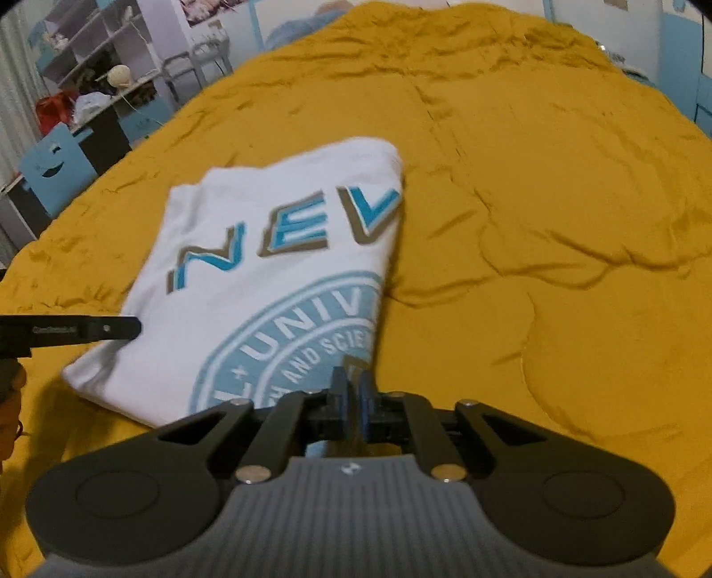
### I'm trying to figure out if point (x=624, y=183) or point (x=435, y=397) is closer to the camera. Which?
point (x=435, y=397)

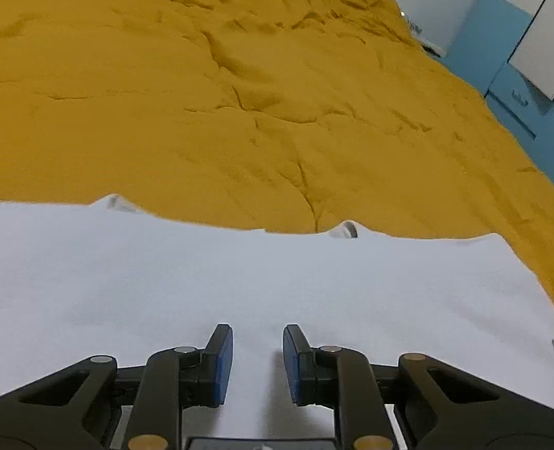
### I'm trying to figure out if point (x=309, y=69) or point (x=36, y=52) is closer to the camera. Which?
point (x=36, y=52)

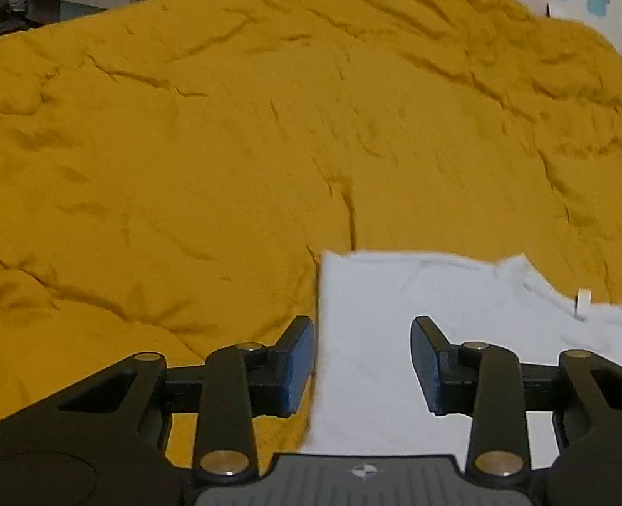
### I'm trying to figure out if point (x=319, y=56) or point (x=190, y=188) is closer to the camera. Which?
point (x=190, y=188)

